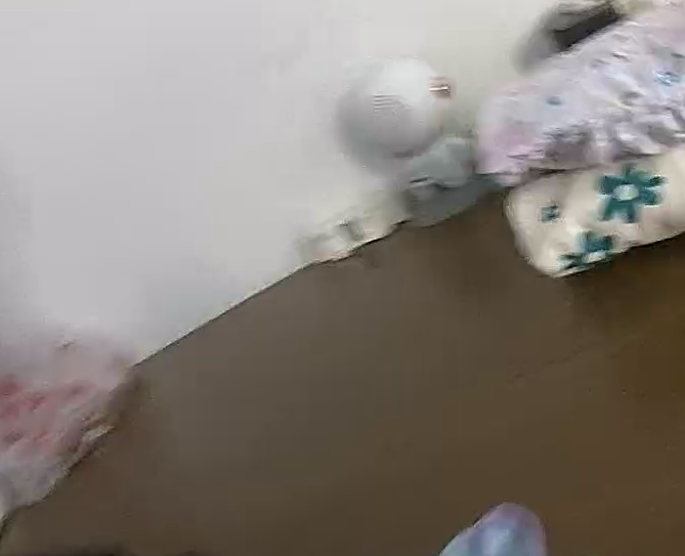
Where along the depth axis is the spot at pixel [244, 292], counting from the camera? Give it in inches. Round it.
31 inches

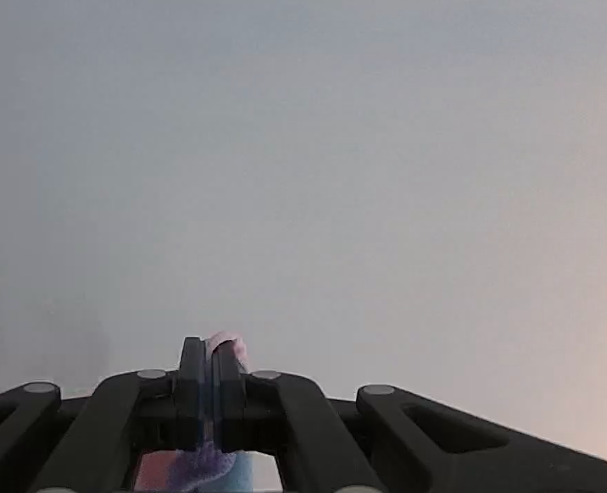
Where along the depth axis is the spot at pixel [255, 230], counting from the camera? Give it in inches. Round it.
28 inches

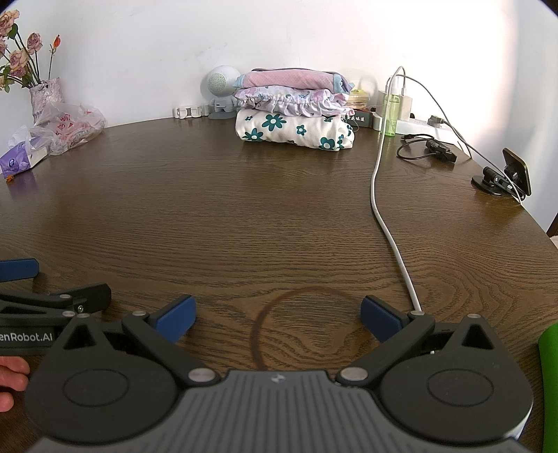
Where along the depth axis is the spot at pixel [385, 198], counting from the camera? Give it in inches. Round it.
11 inches

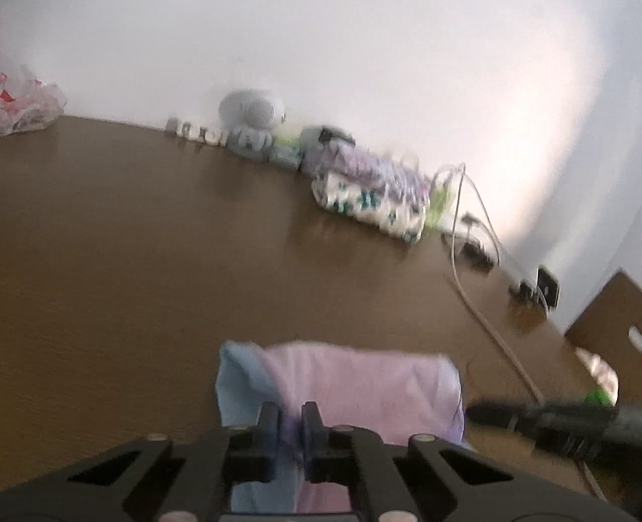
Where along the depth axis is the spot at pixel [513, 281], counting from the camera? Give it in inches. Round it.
28 inches

